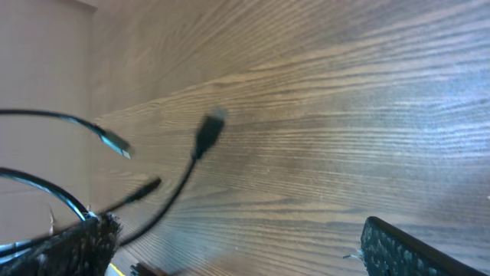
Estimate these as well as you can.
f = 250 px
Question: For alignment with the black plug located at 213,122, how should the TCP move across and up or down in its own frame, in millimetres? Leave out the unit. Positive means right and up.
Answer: (-48, -68)

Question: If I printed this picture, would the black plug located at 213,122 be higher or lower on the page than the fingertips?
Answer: higher

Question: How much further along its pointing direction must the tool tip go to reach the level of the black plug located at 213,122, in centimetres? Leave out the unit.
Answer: 28.9

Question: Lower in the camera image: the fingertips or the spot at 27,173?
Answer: the fingertips

